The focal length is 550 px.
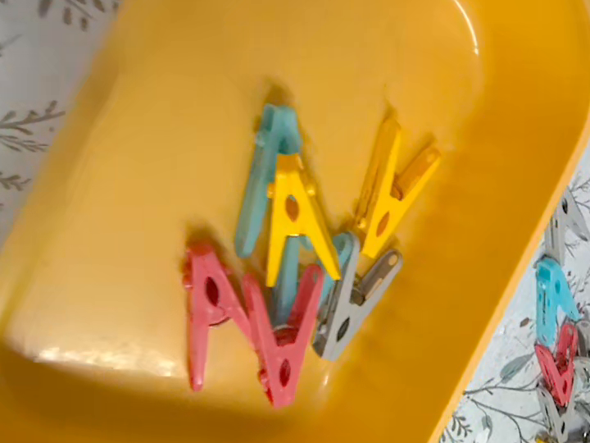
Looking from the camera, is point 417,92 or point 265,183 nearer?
point 265,183

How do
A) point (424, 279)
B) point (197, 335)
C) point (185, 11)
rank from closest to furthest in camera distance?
point (185, 11) < point (197, 335) < point (424, 279)

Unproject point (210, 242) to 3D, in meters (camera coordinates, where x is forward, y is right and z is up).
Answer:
(0.223, -0.029, -0.007)

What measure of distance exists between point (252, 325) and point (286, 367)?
0.85 inches

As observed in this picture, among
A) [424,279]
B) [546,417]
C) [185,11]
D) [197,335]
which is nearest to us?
[185,11]

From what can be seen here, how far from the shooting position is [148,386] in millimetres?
231

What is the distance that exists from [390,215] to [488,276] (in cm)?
5.0

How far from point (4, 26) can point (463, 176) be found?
170mm

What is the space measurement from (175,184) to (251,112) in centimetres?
3.5

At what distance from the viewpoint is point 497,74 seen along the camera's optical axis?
24.1cm

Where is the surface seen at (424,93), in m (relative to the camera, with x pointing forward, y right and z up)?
(0.239, 0.057, 0.053)

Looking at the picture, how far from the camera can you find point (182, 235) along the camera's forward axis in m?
0.218

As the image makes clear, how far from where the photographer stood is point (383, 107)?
0.768ft

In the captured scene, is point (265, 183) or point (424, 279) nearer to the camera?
point (265, 183)

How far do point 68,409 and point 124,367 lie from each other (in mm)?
20

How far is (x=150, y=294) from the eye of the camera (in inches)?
8.71

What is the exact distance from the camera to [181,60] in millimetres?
199

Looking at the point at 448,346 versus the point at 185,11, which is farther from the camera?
the point at 448,346

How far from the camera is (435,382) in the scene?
227 millimetres

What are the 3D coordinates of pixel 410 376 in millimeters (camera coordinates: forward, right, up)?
(238, 51, -64)

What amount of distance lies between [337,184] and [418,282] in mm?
57

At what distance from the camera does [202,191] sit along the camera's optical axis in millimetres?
217

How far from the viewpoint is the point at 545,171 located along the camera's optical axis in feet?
0.699
